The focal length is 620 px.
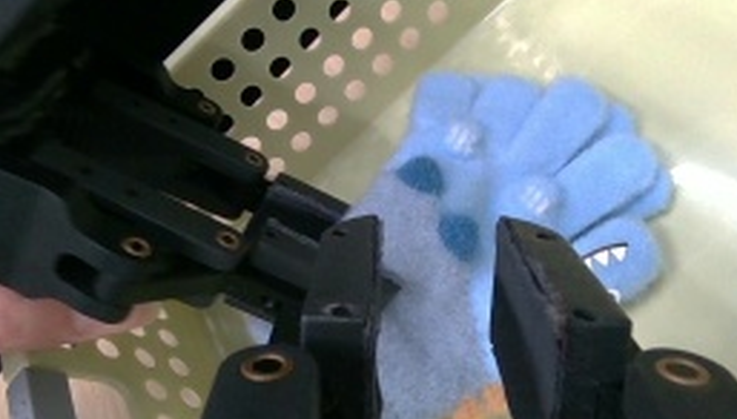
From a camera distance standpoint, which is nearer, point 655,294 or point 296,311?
point 296,311

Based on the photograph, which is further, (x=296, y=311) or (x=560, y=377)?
(x=296, y=311)

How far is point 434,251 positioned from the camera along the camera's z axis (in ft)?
0.564

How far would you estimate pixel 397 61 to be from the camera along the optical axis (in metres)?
0.256

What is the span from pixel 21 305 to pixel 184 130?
60 millimetres

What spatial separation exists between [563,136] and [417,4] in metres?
0.083

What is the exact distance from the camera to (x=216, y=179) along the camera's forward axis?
177mm

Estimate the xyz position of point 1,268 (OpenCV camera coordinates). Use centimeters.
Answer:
(-7.4, 1.2, 12.5)

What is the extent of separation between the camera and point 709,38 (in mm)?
208

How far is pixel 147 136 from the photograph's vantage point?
167mm

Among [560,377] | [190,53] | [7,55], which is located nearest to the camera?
[560,377]

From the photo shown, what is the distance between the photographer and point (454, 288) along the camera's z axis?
17.6 cm

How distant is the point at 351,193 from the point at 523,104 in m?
0.081

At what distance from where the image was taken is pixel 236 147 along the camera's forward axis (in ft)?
0.571

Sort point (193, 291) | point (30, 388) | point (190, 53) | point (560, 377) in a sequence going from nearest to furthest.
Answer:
point (560, 377)
point (193, 291)
point (30, 388)
point (190, 53)

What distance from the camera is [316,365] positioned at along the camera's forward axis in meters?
0.070

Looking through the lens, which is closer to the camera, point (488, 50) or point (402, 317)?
point (402, 317)

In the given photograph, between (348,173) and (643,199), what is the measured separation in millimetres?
120

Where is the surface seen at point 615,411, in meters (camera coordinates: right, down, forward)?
(0.030, 0.024, 0.074)

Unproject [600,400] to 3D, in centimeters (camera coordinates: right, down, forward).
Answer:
(2.8, 2.3, 7.4)

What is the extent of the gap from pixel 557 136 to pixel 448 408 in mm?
93

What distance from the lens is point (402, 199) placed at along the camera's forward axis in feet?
0.570

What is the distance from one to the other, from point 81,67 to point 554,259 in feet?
0.438
